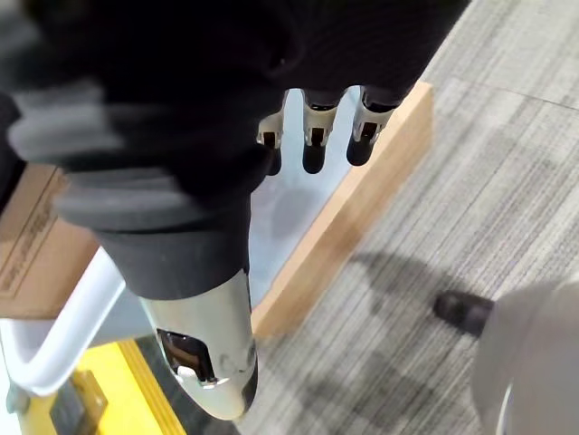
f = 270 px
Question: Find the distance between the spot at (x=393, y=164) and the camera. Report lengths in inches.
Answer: 20.6 inches

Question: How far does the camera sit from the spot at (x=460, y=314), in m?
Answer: 0.502 metres

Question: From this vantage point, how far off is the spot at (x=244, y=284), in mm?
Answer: 76 millimetres

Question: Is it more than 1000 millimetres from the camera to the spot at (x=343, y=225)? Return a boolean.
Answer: false

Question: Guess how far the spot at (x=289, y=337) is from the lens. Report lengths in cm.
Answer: 67.2 centimetres

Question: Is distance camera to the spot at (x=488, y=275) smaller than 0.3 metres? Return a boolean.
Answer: false

